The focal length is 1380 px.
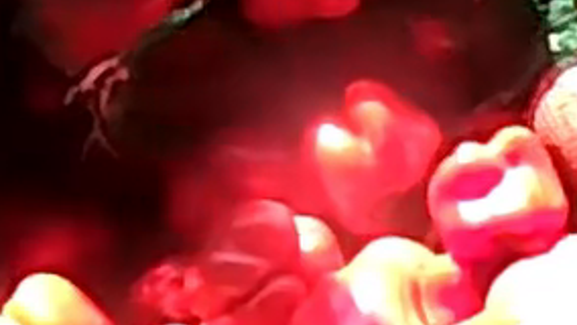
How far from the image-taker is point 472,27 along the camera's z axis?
0.992m

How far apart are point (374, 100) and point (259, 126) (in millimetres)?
101

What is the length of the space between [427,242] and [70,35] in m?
0.281

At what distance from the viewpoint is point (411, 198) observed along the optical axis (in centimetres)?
93.7

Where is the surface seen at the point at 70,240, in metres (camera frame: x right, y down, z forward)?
(-0.158, 0.057, 1.017)

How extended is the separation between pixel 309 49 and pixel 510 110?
153 millimetres

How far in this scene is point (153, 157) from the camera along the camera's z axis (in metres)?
1.051

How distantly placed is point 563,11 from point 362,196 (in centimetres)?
20.1

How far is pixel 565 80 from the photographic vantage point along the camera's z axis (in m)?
0.957

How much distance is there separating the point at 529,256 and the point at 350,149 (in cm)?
14.0

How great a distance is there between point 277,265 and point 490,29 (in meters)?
0.252

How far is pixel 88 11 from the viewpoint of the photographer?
38.04 inches

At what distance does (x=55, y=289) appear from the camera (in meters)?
0.916

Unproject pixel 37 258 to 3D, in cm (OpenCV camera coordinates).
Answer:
(-17.8, 6.9, 100.1)

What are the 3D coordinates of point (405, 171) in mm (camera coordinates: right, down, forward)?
(79, 6, 927)

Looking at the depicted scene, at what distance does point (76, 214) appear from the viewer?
3.345 ft

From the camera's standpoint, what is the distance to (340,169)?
92.4cm

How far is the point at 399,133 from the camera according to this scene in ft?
3.049
